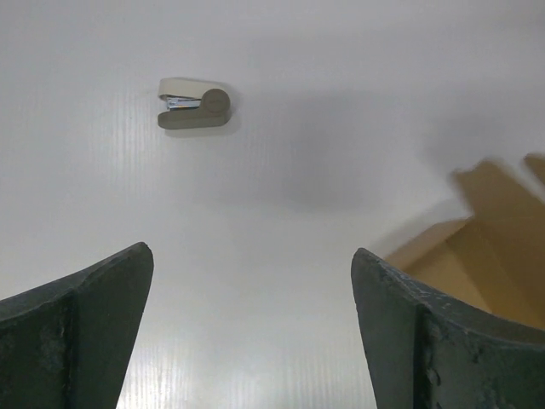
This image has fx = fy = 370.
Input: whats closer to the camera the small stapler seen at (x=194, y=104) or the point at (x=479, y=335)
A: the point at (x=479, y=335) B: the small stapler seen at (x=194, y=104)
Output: A
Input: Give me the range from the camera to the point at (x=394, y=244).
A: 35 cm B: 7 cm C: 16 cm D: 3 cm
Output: A
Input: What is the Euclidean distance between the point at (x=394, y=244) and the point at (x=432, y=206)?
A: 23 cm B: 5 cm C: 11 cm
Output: B
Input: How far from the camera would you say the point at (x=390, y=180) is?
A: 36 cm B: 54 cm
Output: A
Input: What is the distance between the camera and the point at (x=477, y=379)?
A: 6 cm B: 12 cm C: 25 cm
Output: A
